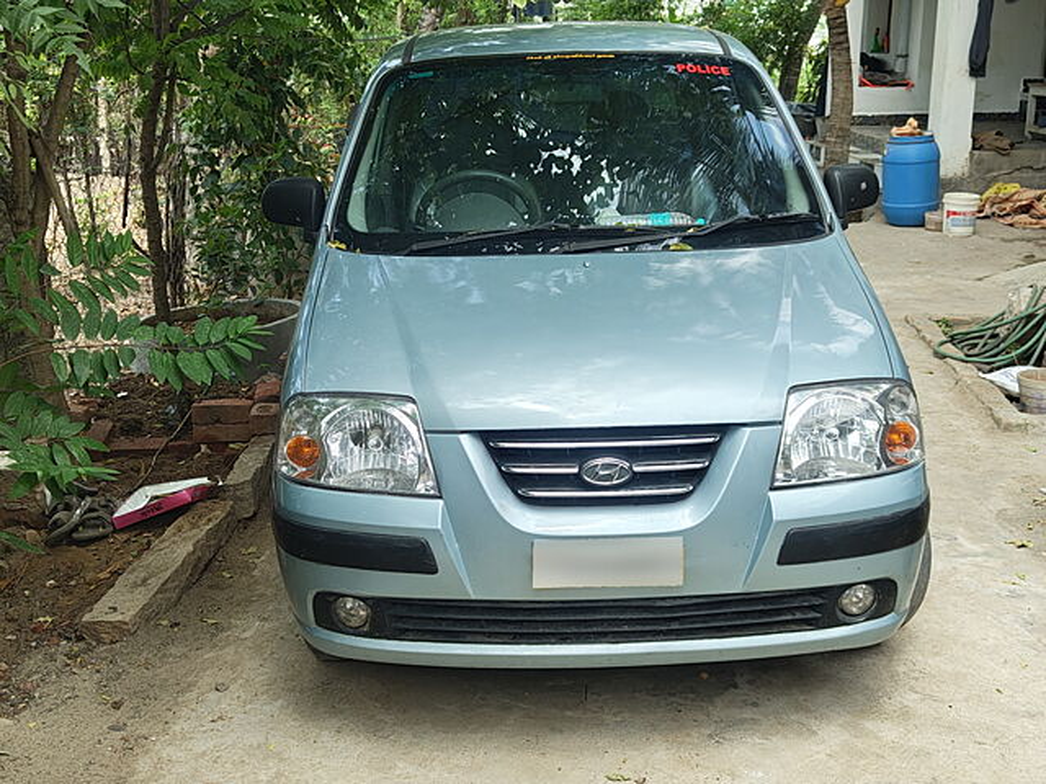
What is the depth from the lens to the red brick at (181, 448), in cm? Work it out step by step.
Edges: (163, 449), (199, 448)
True size parallel to the image plane ~ 16.2 cm
Size in the image = sqrt((199 - 163)**2 + (449 - 448)**2) = 36 px
Focal length ~ 1280 px
Distance = focal length * true size / size in the image = 1280 * 16.2 / 36 = 576.0 cm
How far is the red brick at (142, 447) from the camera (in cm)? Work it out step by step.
Edges: (109, 446), (167, 444)
True size parallel to the image plane ~ 25.8 cm
Size in the image = sqrt((167 - 109)**2 + (446 - 444)**2) = 58 px
Distance = focal length * true size / size in the image = 1280 * 25.8 / 58 = 569.4 cm
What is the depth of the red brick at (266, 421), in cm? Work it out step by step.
Edges: (264, 402), (264, 435)
True size parallel to the image plane ~ 14.3 cm
Size in the image = 435 - 402 = 33 px
Distance = focal length * true size / size in the image = 1280 * 14.3 / 33 = 554.7 cm
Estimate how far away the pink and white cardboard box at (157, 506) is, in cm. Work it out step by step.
Edges: (111, 520), (217, 481)
True size parallel to the image plane ~ 42.9 cm
Size in the image = sqrt((217 - 111)**2 + (520 - 481)**2) = 113 px
Distance = focal length * true size / size in the image = 1280 * 42.9 / 113 = 485.9 cm
